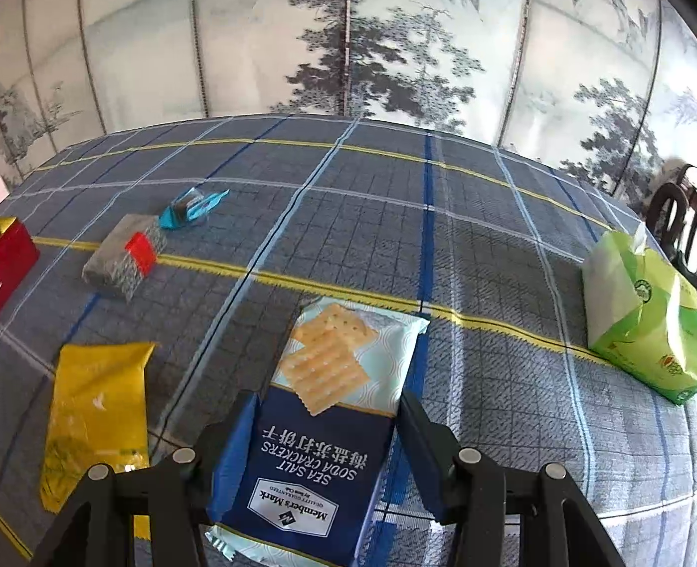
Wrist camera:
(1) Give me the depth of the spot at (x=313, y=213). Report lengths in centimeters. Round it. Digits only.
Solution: 23
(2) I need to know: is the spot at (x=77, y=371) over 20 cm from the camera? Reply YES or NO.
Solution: NO
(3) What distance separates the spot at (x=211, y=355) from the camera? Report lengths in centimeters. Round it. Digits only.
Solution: 14
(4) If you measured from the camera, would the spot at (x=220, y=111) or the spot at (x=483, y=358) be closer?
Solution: spot at (x=483, y=358)
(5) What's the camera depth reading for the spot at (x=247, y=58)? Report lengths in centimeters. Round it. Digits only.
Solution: 72
